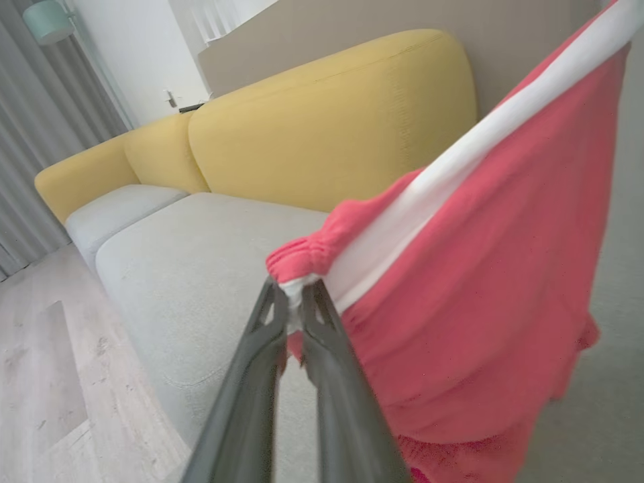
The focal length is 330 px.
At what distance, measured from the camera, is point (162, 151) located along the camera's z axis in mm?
1663

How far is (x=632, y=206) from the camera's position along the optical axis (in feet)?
1.668

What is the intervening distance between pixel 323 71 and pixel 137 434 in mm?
1070

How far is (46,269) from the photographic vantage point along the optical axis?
7.615ft

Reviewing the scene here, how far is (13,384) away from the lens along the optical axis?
3.836 ft

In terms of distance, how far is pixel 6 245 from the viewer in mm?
2468

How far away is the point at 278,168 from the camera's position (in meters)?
1.025

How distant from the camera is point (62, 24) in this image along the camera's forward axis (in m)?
2.161

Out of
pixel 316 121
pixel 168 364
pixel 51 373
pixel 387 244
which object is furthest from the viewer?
pixel 51 373

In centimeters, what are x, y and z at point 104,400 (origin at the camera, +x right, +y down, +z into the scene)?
(-70.6, 51.8, 97.2)

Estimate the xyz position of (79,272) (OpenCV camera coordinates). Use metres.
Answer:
(-1.632, 0.207, 2.040)

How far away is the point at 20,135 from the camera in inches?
96.49

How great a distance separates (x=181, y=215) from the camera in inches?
46.32

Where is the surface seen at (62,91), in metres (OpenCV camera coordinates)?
(-2.224, -1.297, 2.608)

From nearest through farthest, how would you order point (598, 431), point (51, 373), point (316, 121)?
point (598, 431) < point (316, 121) < point (51, 373)

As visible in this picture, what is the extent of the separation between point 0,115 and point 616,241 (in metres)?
3.648

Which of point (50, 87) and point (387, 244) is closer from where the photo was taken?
point (387, 244)

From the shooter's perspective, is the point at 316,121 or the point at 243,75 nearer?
the point at 316,121

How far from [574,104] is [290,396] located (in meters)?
0.372

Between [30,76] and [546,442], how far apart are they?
3694mm

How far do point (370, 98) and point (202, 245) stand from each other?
1.787ft

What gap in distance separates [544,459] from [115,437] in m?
1.030

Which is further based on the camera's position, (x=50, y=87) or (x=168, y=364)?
(x=50, y=87)
